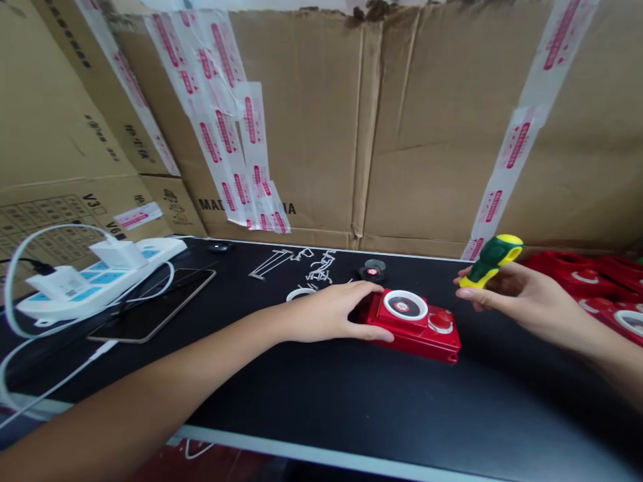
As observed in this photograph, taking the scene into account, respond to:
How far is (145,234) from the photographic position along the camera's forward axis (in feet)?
1.747

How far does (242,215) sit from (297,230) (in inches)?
5.20

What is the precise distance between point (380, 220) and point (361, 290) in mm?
241

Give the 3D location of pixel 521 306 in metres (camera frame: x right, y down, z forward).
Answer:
(0.202, 0.088, 0.191)

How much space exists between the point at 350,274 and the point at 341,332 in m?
0.180

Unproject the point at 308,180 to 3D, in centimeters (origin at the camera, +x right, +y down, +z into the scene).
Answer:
(-2.4, -15.7, 41.8)

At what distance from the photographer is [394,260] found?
43.7 cm

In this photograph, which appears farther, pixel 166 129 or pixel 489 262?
pixel 166 129

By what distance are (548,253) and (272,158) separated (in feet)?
1.948

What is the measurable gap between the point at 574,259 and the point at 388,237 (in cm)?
35.7

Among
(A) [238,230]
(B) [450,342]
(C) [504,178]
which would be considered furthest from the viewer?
(A) [238,230]

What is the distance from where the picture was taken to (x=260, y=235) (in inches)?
21.21

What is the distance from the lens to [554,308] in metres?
0.180

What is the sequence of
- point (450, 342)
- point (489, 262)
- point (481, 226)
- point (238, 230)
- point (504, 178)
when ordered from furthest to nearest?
point (238, 230) → point (481, 226) → point (504, 178) → point (450, 342) → point (489, 262)

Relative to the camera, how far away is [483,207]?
37.5cm

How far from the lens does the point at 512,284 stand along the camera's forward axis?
224mm

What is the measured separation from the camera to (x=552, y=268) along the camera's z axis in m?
0.364

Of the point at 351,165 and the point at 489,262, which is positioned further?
the point at 351,165

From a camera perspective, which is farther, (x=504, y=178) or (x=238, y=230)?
(x=238, y=230)

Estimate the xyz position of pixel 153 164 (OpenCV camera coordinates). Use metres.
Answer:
(-0.327, -0.199, 0.450)

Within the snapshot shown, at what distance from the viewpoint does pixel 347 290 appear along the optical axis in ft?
0.864

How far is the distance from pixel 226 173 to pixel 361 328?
44.1cm

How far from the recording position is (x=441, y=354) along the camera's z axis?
23.9 cm
